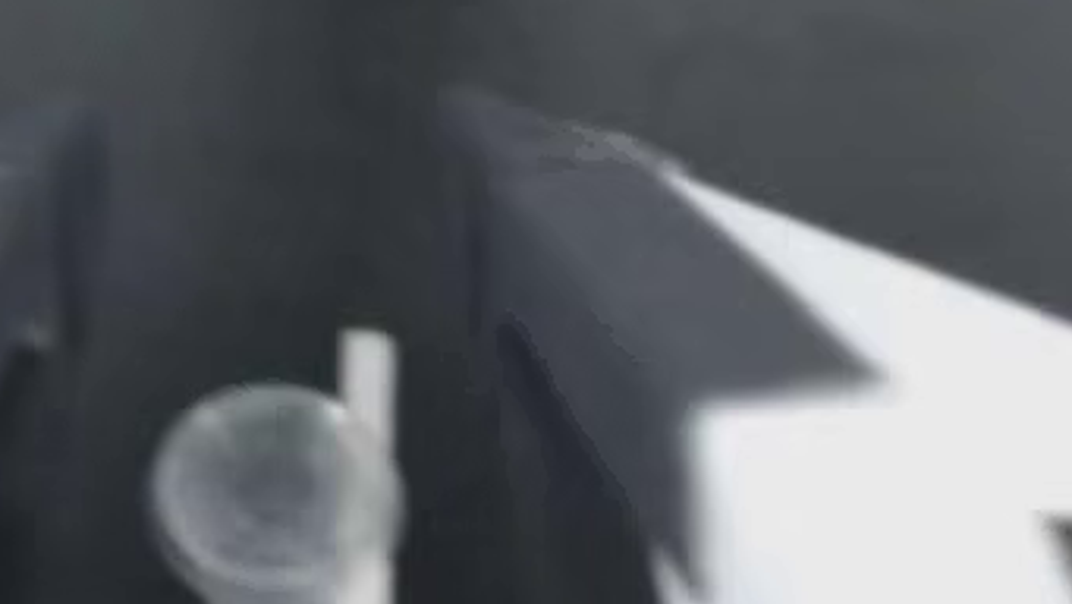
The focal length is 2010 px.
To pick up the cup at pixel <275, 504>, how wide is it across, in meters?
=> 0.043 meters.
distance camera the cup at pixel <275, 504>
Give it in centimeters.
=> 37.1 centimeters.
